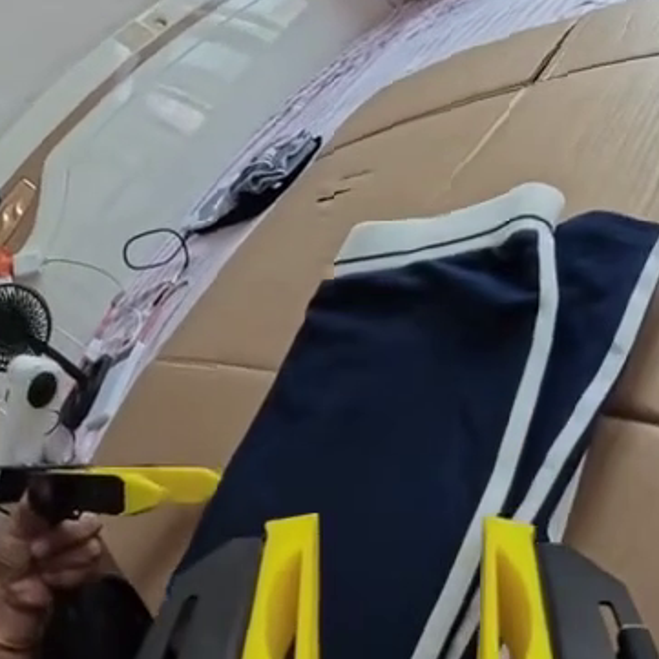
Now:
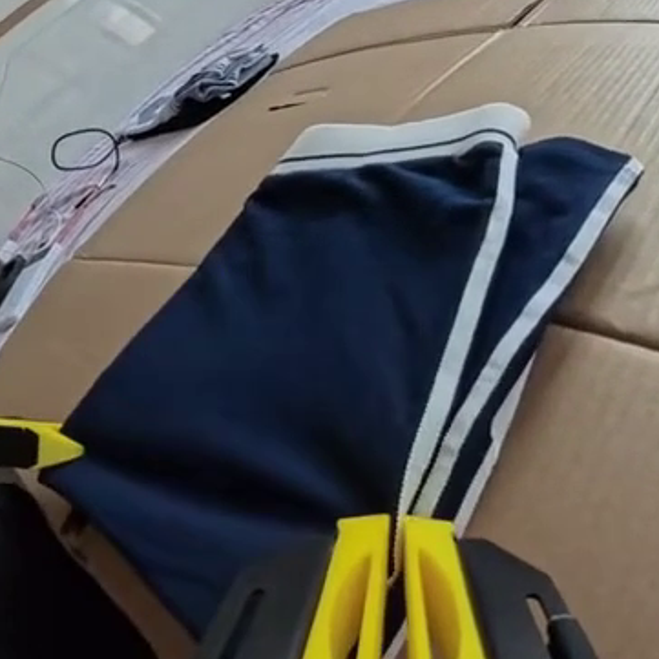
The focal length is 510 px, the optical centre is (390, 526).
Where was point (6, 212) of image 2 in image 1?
[88, 312]
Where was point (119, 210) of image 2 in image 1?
[194, 308]
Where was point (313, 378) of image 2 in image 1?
[381, 491]
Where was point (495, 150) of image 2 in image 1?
[532, 238]
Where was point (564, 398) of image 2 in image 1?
[614, 496]
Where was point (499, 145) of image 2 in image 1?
[535, 231]
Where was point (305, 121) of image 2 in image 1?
[353, 214]
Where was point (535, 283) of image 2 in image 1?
[585, 380]
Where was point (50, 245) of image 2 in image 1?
[133, 343]
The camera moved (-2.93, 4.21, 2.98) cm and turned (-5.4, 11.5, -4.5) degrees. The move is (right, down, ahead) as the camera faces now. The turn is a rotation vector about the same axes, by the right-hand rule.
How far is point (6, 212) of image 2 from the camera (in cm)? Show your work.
Match in image 1: (88, 312)
Lens distortion: too large to triangulate
Depth ≈ 128.1 cm
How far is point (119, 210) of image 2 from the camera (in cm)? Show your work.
Match in image 1: (194, 308)
Lens distortion: too large to triangulate
Depth ≈ 96.1 cm
